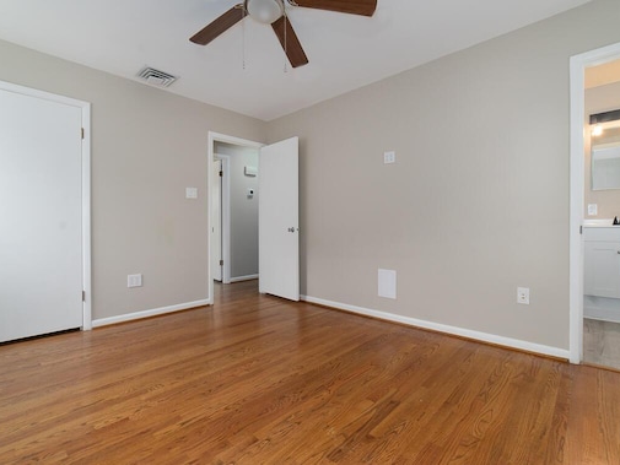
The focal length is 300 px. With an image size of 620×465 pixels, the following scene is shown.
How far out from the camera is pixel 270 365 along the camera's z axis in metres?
2.11

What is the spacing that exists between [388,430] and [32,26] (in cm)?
365

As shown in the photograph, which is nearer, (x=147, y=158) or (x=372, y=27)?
(x=372, y=27)

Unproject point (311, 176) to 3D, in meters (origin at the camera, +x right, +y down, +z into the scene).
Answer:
(0.02, -0.73, 3.84)

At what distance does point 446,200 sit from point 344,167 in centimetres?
125

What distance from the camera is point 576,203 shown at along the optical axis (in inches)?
79.5

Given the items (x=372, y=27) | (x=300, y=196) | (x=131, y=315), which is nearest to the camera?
(x=372, y=27)

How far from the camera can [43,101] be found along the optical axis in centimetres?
271

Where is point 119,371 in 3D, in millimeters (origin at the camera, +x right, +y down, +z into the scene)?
(-1282, 937, 2070)

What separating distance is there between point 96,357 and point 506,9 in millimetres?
3893

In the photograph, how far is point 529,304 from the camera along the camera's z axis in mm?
2214

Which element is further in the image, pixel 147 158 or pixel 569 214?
pixel 147 158

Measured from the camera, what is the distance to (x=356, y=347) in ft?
7.84

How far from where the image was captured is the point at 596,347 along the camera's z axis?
7.52 feet

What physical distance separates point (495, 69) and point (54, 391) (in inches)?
150

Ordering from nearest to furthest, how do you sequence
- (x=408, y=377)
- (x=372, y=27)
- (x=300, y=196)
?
(x=408, y=377) < (x=372, y=27) < (x=300, y=196)

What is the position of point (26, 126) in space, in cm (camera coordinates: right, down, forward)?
(-240, -90, 263)

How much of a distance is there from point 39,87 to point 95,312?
6.79 feet

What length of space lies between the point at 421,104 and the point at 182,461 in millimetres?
3095

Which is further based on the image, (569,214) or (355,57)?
(355,57)

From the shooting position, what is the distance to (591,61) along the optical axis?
198cm

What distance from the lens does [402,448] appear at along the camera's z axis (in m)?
1.29

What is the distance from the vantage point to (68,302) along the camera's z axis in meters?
2.83
